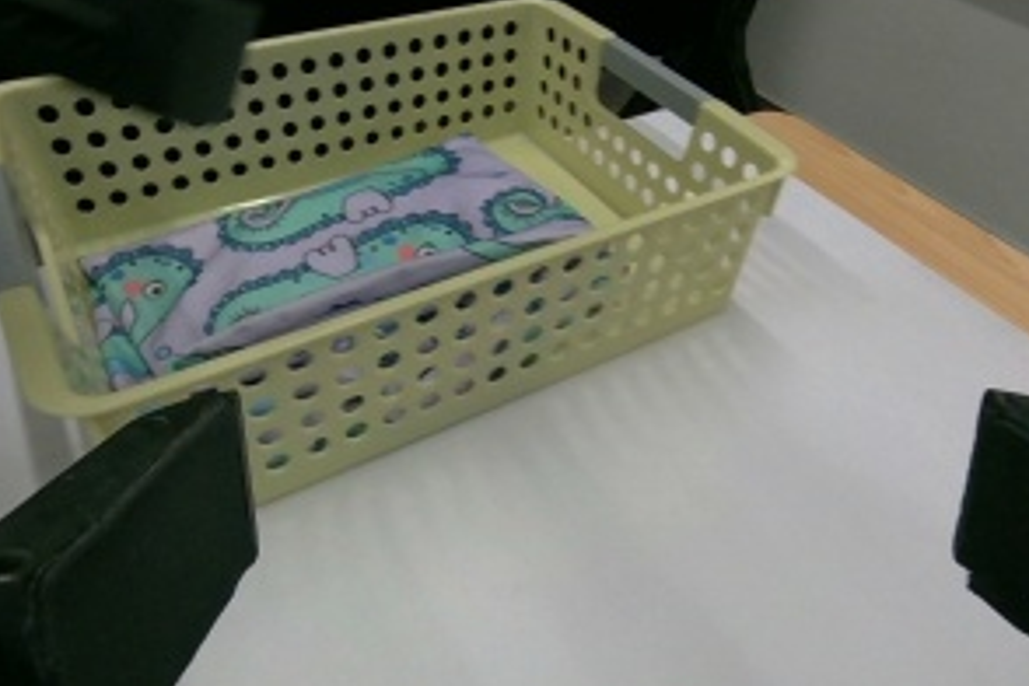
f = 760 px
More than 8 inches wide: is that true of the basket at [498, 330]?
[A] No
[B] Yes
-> B
